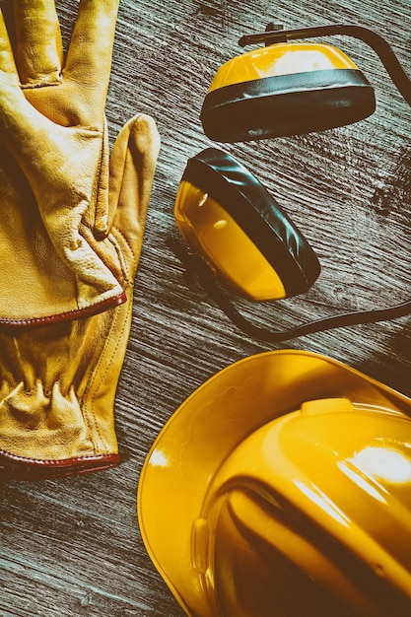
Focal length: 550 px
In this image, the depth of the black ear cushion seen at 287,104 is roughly 26.6 centimetres.
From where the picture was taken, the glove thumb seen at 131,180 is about 34.0 centimetres away.
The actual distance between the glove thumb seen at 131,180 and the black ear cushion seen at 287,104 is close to 11.5 centimetres.
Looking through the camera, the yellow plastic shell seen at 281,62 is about 26.8 centimetres away.
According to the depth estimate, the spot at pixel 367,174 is 34.9 centimetres from the camera.
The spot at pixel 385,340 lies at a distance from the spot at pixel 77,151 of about 22.2 centimetres.
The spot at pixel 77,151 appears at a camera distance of 31.2 centimetres.
